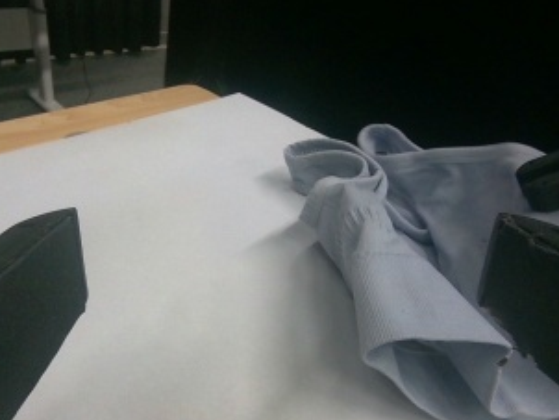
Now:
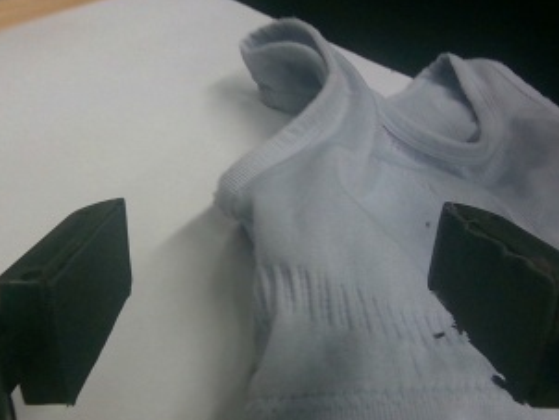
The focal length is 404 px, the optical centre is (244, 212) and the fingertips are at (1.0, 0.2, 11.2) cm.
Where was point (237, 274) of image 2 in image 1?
[312, 274]
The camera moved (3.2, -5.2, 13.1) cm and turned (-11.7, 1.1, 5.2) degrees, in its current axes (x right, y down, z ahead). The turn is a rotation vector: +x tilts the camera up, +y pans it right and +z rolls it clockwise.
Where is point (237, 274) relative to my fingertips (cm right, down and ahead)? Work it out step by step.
Same point in image 1: (312, 274)
Lens distortion: small
Without the rotation = (312, 274) rotated by (11.7, -1.1, -5.2) degrees = (305, 185)
Parallax in y = 185 - 274 = -89 px
Pixels from centre = 185 - 212 = -27 px
Depth = (focal length · move down - pixels from centre · move ahead) / parallax = (404 · (-5.2) - (-27) · 13.1) / (-89) = (-2100.8 - (-353.7)) / (-89) = -1747.1 / (-89) = 19.6 cm
Right of the camera = (x - centre x) · depth / focal length = (237 - 244) · 19.6 / 404 = -0.3 cm
Down from the camera = (y - centre y) · depth / focal length = (274 - 212) · 19.6 / 404 = 3.0 cm
Offset = (right, down, depth) - fingertips = (-0.3, 3.0, 19.6) - (1.0, 0.2, 11.2) = (-1.3, 2.8, 8.4) cm
Would closing now pinch that exact spot? no
